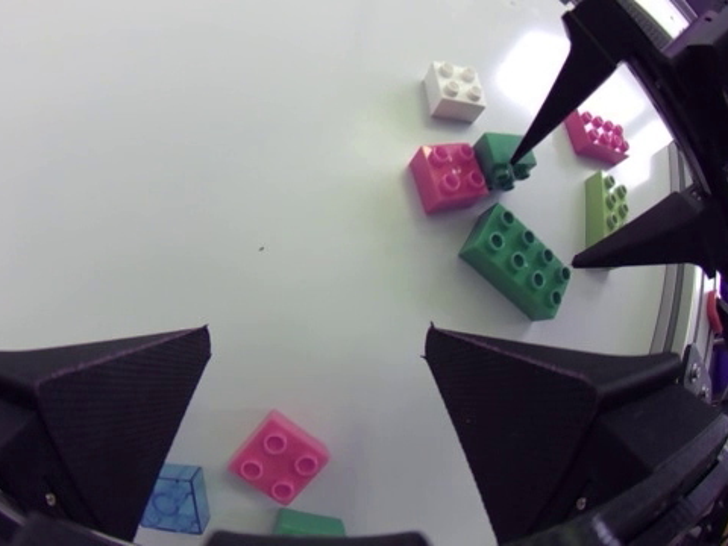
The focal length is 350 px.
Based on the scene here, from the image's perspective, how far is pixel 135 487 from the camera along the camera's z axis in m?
0.06

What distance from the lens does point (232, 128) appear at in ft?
0.55

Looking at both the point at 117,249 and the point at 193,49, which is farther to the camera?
the point at 193,49

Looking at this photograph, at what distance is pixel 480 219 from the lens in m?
0.18

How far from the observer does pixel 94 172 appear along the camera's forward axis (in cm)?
14.4

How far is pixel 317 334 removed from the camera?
0.516 ft

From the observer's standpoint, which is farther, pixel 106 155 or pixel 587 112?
pixel 587 112

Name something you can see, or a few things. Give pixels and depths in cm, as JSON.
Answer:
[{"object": "small white brick", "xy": [460, 91], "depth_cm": 18.1}]

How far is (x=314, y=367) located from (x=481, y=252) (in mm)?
96

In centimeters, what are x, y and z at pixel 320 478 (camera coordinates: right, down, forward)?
(-1.7, 10.0, 14.5)

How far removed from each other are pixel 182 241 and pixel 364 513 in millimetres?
165

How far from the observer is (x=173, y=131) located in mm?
158

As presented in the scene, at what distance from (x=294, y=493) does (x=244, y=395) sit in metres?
0.05

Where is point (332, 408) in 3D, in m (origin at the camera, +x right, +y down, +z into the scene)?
(-0.013, 0.064, 0.152)

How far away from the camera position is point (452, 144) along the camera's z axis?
170 millimetres

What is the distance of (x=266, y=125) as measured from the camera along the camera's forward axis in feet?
0.56

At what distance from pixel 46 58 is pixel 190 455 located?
31.1cm

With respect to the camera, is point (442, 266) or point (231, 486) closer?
point (231, 486)
